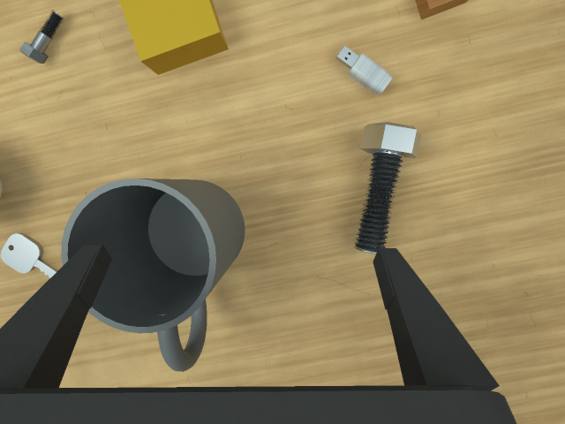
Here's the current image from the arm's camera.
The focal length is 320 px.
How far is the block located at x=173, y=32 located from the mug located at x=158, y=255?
0.143 m.
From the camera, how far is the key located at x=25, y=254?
0.225 m.
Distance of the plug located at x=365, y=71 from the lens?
0.198 m.
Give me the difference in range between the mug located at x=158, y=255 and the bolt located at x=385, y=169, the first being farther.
0.030 m.
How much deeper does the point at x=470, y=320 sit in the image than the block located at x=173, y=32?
0.035 m.
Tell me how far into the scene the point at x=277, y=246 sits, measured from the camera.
0.222 m.
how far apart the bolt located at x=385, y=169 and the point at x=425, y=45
0.089 m.
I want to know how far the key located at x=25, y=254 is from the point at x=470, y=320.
0.319 m.
